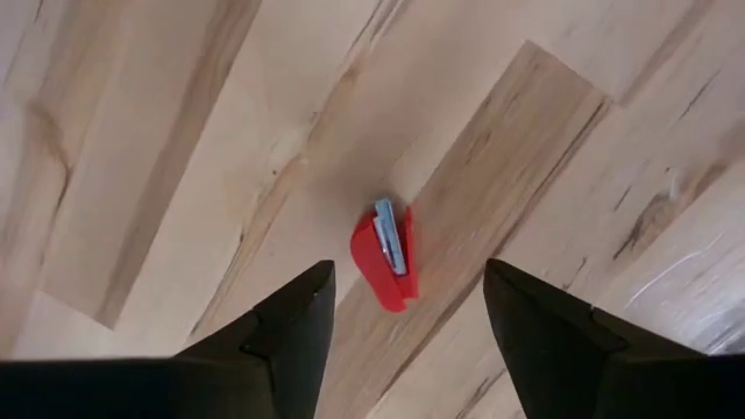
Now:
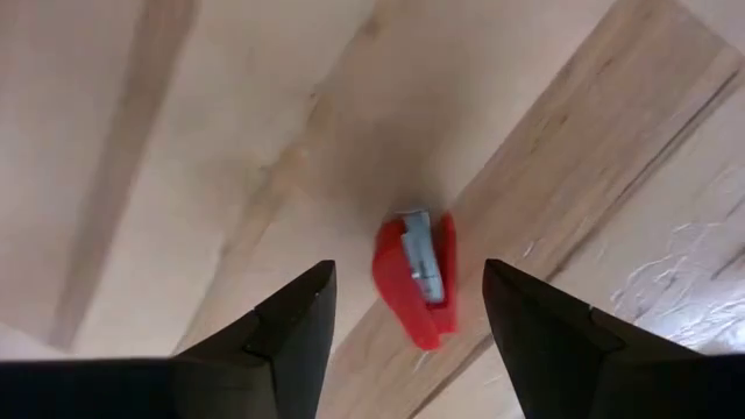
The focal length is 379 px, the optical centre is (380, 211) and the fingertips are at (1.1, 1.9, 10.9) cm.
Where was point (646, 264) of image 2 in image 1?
[563, 248]
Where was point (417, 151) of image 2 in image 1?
[386, 159]
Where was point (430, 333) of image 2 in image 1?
[396, 298]
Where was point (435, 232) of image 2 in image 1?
[399, 217]
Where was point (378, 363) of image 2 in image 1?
[359, 335]
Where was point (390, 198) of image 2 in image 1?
[367, 194]
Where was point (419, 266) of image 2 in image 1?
[386, 244]
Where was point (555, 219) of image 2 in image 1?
[491, 210]
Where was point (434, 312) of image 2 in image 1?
[399, 281]
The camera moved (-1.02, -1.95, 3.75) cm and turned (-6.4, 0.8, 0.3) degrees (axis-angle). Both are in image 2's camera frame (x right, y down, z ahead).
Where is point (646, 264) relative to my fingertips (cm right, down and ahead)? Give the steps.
Same point in image 1: (563, 248)
Lens distortion: small
With the camera's turn undone = (563, 248) rotated by (6.4, -0.8, -0.3) degrees = (556, 205)
Disparity in x = 556 - 646 = -90 px
Pixels from centre = 556 - 380 = 176 px
Depth = (focal length × move right - pixels from centre × move ahead) / disparity = (379 × (-1.02) - 176 × 3.75) / (-90) = (-386.58 - 660) / (-90) = -1046.58 / (-90) = 11.6 cm
Right of the camera = (x - centre x) × depth / focal length = (646 - 380) × 11.6 / 379 = 8.1 cm
Down from the camera = (y - centre y) × depth / focal length = (264 - 211) × 11.6 / 379 = 1.6 cm
From the fingertips = (right, down, depth) - fingertips = (8.1, 1.6, 11.6) - (1.1, 1.9, 10.9) = (7.0, -0.3, 0.7) cm
Between the fingers? no
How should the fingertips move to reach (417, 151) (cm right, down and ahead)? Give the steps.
Same point in image 1: (386, 159)
Lens distortion: small
With the camera's turn undone = (386, 159) rotated by (6.4, -0.8, -0.3) degrees = (380, 115)
Disparity in x = 380 - 417 = -37 px
Pixels from centre = 380 - 380 = 0 px
Depth = (focal length × move right - pixels from centre × move ahead) / disparity = (379 × (-1.02) - 0 × 3.75) / (-37) = (-386.58 - 0) / (-37) = -386.58 / (-37) = 10.4 cm
Right of the camera = (x - centre x) × depth / focal length = (417 - 380) × 10.4 / 379 = 1.0 cm
Down from the camera = (y - centre y) × depth / focal length = (151 - 211) × 10.4 / 379 = -1.6 cm
From the fingertips = (right, down, depth) - fingertips = (1.0, -1.6, 10.4) - (1.1, 1.9, 10.9) = (-0.1, -3.5, -0.5) cm
Between the fingers? no
